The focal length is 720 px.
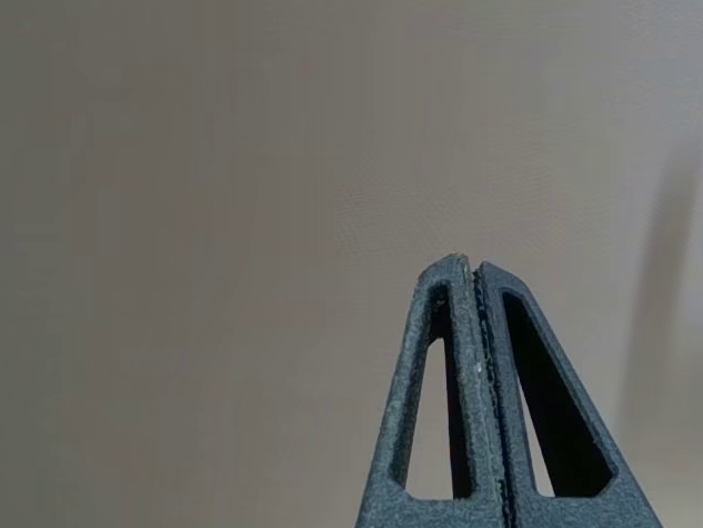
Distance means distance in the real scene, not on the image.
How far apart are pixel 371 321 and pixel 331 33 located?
0.720 ft

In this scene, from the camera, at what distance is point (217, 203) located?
496 mm

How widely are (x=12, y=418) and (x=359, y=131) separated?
40.1cm

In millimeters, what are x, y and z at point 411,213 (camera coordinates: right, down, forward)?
(41, -34, 496)

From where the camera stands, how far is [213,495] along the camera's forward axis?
0.689 meters

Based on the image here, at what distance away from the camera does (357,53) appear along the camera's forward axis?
1.421ft

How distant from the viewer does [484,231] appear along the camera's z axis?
1.653 ft

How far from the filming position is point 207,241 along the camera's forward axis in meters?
0.515

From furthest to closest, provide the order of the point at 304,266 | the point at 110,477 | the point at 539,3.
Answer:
1. the point at 110,477
2. the point at 304,266
3. the point at 539,3

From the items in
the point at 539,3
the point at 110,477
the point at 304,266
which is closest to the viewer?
the point at 539,3

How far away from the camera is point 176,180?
48.7 centimetres

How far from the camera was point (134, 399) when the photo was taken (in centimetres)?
61.2

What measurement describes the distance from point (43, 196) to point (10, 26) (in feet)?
0.366

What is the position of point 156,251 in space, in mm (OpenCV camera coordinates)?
(-137, -8, 521)

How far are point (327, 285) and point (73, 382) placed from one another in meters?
0.234

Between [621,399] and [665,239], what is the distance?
6.58 inches

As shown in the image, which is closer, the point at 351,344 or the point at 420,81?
the point at 420,81

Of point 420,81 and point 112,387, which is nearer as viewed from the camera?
point 420,81

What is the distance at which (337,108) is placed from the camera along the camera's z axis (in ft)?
1.486

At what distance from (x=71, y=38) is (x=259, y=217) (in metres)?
0.153

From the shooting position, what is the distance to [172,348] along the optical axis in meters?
0.576

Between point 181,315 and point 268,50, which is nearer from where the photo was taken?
point 268,50

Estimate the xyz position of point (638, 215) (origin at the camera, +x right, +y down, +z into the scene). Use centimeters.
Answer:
(19.9, -3.4, 49.0)
